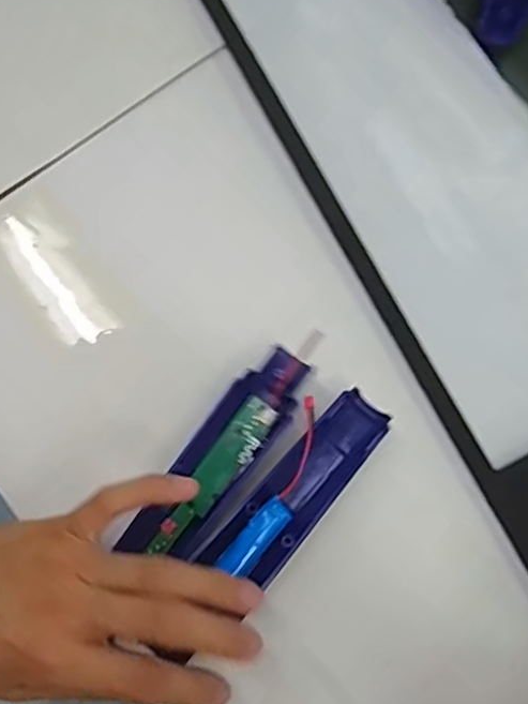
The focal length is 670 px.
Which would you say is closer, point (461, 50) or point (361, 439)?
point (361, 439)

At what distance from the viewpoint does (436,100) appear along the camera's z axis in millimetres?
418

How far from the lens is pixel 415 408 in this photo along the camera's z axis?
0.366 m

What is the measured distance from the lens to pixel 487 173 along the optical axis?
0.403 metres

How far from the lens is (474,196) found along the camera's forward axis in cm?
39.9

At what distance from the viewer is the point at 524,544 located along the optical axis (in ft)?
1.195

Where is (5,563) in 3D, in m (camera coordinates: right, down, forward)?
(-0.116, 0.095, 0.296)

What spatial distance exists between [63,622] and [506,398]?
25.4 centimetres

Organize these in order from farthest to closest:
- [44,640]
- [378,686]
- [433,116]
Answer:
[433,116], [378,686], [44,640]

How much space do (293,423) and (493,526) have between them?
4.75 inches

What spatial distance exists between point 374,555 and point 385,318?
0.130 m

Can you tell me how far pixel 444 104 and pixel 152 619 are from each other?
33.6 cm

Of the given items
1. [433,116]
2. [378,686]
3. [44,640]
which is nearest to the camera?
[44,640]

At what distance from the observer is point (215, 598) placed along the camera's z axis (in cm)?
30.1

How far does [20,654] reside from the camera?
271mm

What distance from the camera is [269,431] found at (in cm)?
35.6

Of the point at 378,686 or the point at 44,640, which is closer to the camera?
the point at 44,640

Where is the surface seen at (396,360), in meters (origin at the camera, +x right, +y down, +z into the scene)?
(0.074, 0.005, 0.377)

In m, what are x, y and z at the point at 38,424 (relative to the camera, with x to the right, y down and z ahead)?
(-0.125, 0.041, 0.368)

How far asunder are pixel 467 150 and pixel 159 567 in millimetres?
295

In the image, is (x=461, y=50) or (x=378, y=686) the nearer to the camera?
(x=378, y=686)

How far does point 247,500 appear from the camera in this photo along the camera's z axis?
1.144ft

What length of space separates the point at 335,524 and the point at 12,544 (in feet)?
0.527
